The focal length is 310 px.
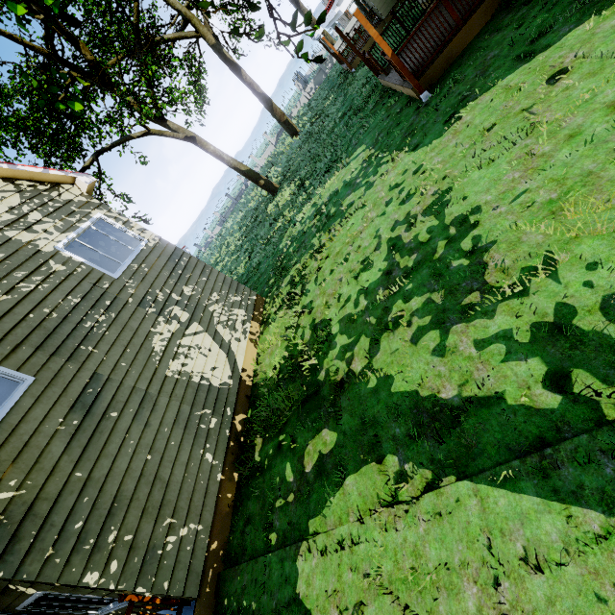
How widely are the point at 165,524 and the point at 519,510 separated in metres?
5.29

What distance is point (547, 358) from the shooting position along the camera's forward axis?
2898 mm

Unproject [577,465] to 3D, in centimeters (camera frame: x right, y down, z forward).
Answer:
(206, 121, 235)

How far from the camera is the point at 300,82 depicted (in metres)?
40.3

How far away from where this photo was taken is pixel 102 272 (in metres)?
7.43

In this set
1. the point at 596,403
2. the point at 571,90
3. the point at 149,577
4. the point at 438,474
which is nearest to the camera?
the point at 596,403

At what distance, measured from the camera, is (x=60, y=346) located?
584cm

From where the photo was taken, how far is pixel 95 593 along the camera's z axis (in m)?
4.43

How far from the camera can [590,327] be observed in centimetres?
275

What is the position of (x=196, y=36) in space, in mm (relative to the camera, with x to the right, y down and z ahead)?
(-8003, -19504, 22172)

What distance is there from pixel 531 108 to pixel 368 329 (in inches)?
168

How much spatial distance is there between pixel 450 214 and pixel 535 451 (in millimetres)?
3713

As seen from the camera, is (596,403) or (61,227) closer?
(596,403)

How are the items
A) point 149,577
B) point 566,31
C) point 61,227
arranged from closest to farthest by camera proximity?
point 149,577, point 566,31, point 61,227

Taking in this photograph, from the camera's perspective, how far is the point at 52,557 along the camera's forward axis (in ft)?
13.6

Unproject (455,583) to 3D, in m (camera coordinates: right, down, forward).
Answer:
(1.25, 2.34, 2.60)

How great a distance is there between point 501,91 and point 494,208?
2.98 m

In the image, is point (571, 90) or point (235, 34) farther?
point (571, 90)

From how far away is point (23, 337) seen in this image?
5.53 metres

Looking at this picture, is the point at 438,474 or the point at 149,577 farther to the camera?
the point at 149,577

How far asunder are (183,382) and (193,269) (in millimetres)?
4003

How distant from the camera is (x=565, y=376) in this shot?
2.61 metres

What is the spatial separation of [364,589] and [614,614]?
82.5 inches
